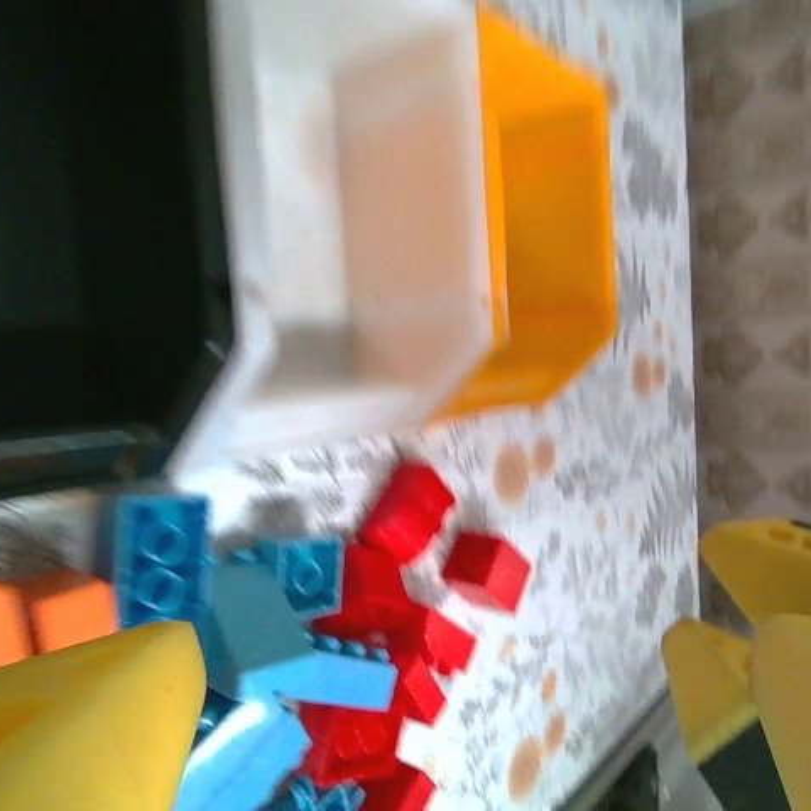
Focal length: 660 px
### Which way should the camera pan to bring the black container at (76, 304) to the centre of the view, right or left?
left

### In a list sorted by decreasing x-coordinate, would an object exactly at the image centre come before or after the black container at (76, 304)?
before

### Does the blue lego at (159, 544) appear somewhere other than left of the photo's centre?
no

### A stop to keep the blue lego at (159, 544) from being dragged toward the gripper should go on which side of the blue lego at (159, 544), left or right, in the camera's view?
right

